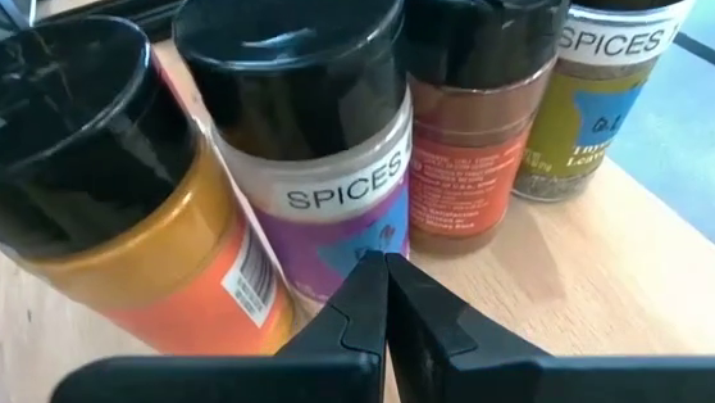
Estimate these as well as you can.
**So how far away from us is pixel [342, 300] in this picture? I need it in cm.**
7.7 cm

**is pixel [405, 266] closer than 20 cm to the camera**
Yes

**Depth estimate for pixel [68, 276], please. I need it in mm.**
76 mm

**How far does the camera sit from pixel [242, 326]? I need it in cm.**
11.7 cm

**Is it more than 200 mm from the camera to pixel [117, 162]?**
No

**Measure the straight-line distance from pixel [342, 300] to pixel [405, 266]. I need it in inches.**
0.9 in

